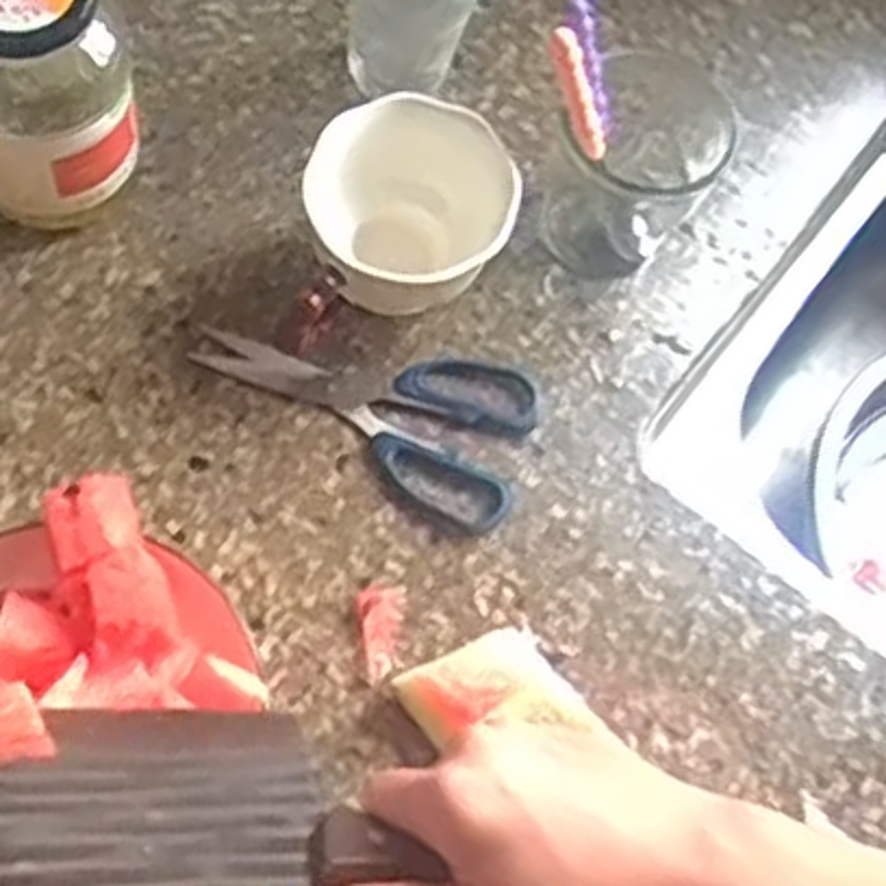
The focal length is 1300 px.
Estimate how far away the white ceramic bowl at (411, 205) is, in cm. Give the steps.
Opposite edges: (408, 93), (408, 316)
Real size across the view ≈ 11.7 cm
Size in pixels = 316 - 93 = 223 px
Depth = focal length * real size / size in pixels = 1300 * 11.7 / 223 = 68.2 cm
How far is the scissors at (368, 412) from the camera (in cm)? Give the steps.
Opposite edges: (201, 330), (524, 437)
Real size across the view ≈ 17.8 cm
Size in pixels = sqrt((524 - 201)^2 + (437 - 330)^2) = 340 px
Depth = focal length * real size / size in pixels = 1300 * 17.8 / 340 = 68.1 cm
